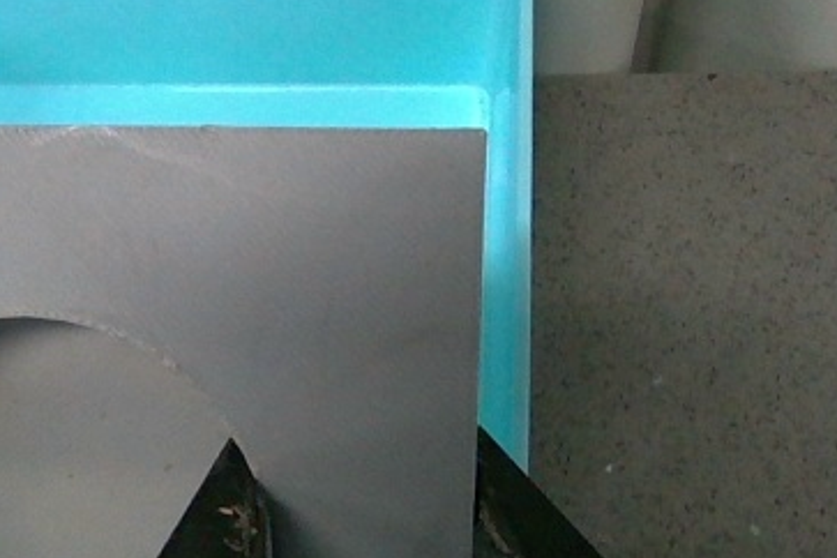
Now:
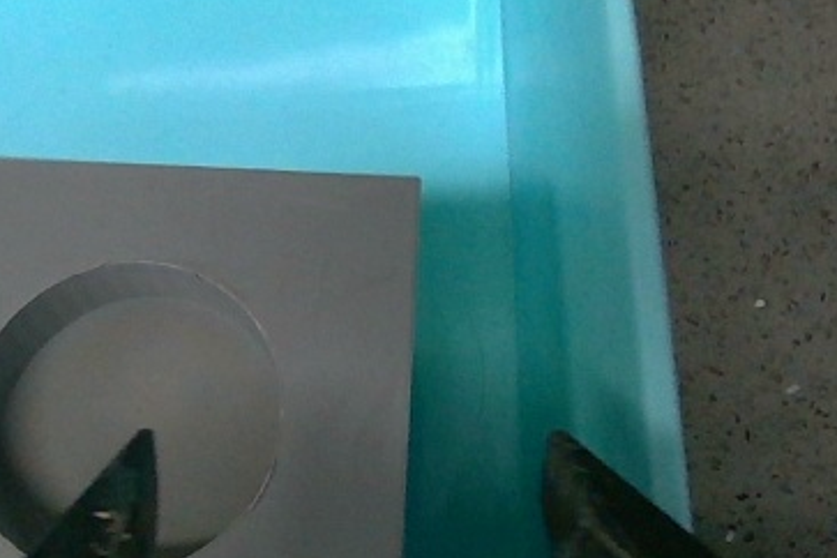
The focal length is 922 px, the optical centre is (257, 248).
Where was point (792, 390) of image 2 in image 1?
[654, 383]
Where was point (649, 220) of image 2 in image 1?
[515, 236]
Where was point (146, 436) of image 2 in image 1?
on the gripper
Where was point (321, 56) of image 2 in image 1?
hidden
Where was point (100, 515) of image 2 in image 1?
on the gripper
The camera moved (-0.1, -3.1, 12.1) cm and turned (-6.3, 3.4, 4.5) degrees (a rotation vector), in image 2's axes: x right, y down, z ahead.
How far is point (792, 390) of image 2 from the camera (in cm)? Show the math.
Same point in image 1: (654, 383)
Lens distortion: small
Corrected for the turn = (654, 383) rotated by (6.3, -3.4, -4.5) degrees = (593, 250)
Parallax in x = 593 − 792 = -199 px
Pixels from centre = 593 − 257 = 336 px
Depth = (focal length × move right − pixels from centre × move ahead) ÷ parallax = (922 × (-0.1) − 336 × 12.1) ÷ (-199) = (-92.2 − 4065.6) ÷ (-199) = -4157.8 ÷ (-199) = 20.9 cm
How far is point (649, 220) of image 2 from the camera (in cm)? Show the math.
Same point in image 1: (515, 236)
Lens distortion: small
Corrected for the turn = (515, 236) rotated by (6.3, -3.4, -4.5) degrees = (453, 117)
Parallax in x = 453 − 649 = -196 px
Pixels from centre = 453 − 257 = 196 px
Depth = (focal length × move right − pixels from centre × move ahead) ÷ parallax = (922 × (-0.1) − 196 × 12.1) ÷ (-196) = (-92.2 − 2371.6) ÷ (-196) = -2463.8 ÷ (-196) = 12.6 cm
